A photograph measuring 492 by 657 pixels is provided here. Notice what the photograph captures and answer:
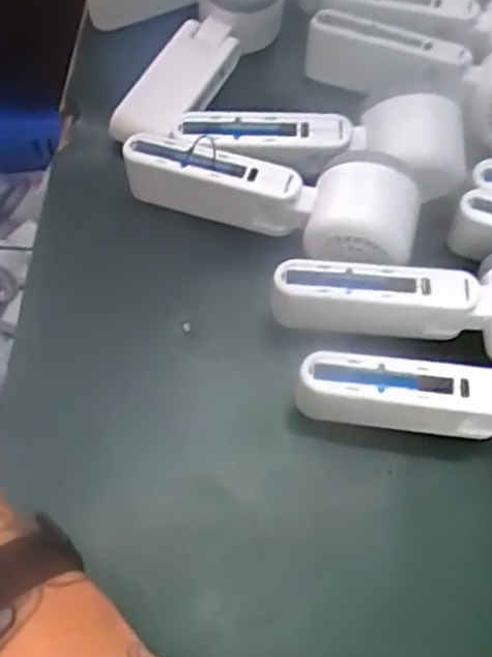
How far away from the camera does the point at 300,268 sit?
36.5cm

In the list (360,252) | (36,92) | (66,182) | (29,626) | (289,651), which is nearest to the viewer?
(29,626)

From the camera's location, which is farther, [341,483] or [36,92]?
[36,92]

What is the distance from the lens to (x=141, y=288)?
40.5 centimetres

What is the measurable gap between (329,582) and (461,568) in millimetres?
63

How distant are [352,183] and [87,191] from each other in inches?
6.20

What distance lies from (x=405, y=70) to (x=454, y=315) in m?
0.165

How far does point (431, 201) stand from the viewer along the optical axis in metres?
0.416

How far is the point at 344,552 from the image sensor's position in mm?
351

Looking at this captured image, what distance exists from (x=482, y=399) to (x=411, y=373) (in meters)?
0.033

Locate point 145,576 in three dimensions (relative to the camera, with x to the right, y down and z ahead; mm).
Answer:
(-48, 117, 342)

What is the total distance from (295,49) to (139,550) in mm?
336

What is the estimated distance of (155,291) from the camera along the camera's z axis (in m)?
0.403

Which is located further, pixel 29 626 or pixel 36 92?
pixel 36 92

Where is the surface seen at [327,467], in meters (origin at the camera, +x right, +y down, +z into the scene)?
(0.041, 0.070, 0.368)

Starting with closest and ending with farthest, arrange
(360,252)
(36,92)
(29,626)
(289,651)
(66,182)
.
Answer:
(29,626)
(289,651)
(360,252)
(66,182)
(36,92)

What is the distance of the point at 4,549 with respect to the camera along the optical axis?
0.882 ft

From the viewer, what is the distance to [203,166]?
1.253 ft

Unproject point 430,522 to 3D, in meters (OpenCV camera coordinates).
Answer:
(0.089, 0.093, 0.355)

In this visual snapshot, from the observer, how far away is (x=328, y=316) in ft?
1.229

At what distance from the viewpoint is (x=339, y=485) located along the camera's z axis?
14.35 inches

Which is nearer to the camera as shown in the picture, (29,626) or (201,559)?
(29,626)

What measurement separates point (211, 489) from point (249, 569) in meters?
0.042
